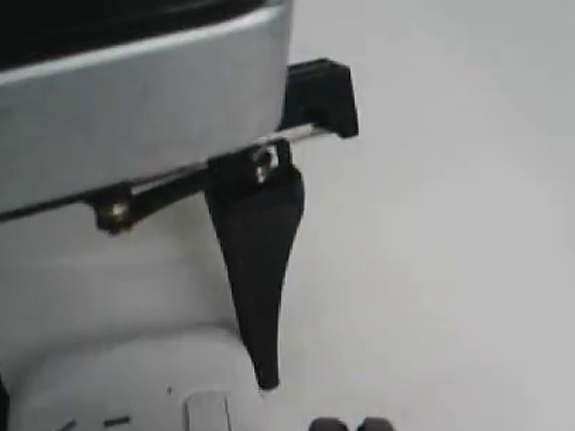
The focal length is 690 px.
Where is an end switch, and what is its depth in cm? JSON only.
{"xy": [209, 421], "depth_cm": 20.6}
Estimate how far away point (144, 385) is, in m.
0.211
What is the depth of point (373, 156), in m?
0.298
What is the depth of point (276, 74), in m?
0.110
